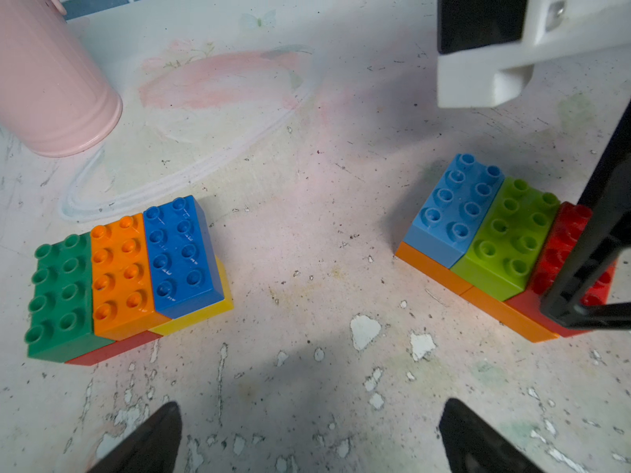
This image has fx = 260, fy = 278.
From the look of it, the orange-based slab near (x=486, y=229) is 14.6 cm from the camera.
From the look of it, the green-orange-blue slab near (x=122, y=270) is 14.7 cm from the camera.
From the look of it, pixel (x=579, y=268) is 10.4 cm from the camera.
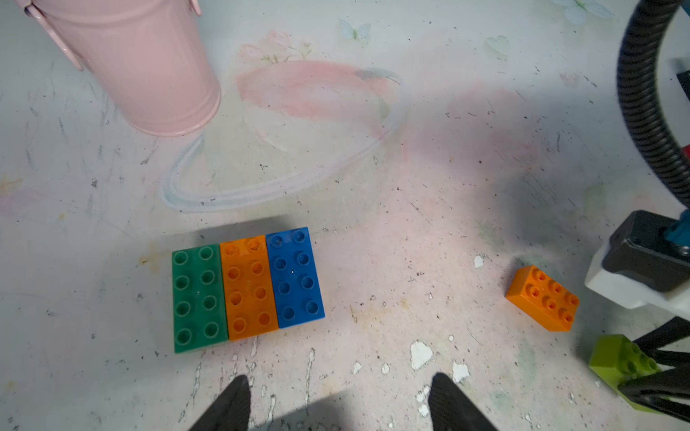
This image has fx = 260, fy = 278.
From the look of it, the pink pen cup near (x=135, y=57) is 18.7 cm from the camera.
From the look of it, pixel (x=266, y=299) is 17.7 cm from the camera.
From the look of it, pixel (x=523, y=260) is 25.8 cm from the camera.
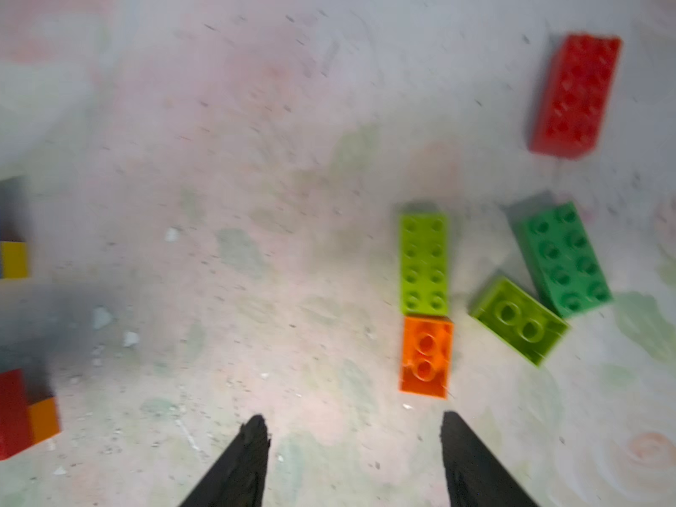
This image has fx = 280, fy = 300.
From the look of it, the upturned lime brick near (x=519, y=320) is 17.7 cm from the camera.
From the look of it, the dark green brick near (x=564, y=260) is 17.3 cm from the camera.
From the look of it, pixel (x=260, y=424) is 9.0 cm from the camera.
